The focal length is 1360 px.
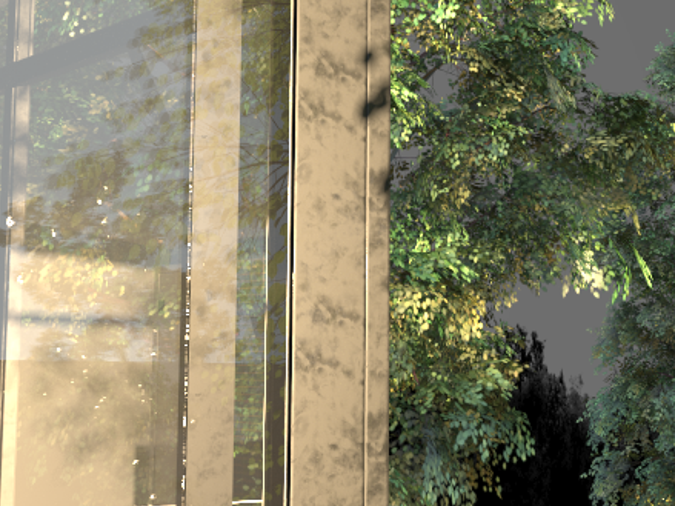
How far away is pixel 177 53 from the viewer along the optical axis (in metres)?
2.06

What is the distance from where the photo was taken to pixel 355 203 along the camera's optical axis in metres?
2.26

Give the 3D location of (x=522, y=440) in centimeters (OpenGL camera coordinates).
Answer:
(123, -125, -922)

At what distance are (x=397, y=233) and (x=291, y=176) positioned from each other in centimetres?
820

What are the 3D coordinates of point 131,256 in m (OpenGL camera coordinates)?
(-0.30, 0.00, -1.99)

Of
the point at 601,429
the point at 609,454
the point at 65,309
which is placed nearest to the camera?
the point at 65,309

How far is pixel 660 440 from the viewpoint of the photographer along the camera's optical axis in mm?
18751

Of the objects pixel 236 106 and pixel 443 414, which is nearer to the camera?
pixel 236 106

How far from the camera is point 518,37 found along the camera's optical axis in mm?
11374

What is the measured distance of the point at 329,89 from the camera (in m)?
2.24

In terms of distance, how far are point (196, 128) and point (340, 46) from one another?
32 centimetres

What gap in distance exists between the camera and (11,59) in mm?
1890

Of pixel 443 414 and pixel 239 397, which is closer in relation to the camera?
pixel 239 397

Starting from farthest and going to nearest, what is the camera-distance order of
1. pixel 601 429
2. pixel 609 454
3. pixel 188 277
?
pixel 609 454 → pixel 601 429 → pixel 188 277

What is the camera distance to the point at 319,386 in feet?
7.18

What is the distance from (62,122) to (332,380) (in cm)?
62

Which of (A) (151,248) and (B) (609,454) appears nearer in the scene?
(A) (151,248)

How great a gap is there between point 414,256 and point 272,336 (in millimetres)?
7337

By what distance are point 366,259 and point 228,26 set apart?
45 cm

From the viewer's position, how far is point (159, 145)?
6.68 feet

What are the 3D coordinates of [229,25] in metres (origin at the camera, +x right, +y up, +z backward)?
(-0.17, 0.36, -2.13)

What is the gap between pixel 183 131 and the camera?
2.06 m

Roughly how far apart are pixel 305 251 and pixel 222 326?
197 millimetres
